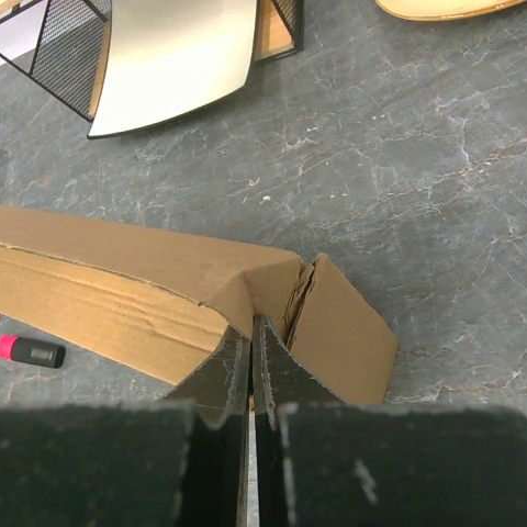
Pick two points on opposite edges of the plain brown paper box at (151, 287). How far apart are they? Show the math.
Actual span: about 6.3 cm
Opposite edges: (139, 369), (160, 231)
Apparent span = sqrt((160 - 139)^2 + (369 - 231)^2) = 140 px
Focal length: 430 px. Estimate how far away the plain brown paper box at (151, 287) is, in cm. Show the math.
Distance = focal length * actual span / apparent span = 430 * 6.3 / 140 = 19.4 cm
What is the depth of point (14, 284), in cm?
24.8
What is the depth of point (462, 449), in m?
0.032
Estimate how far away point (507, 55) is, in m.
0.329
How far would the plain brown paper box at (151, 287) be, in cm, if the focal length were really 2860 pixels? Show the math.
Distance = focal length * actual span / apparent span = 2860 * 6.3 / 140 = 128.7 cm
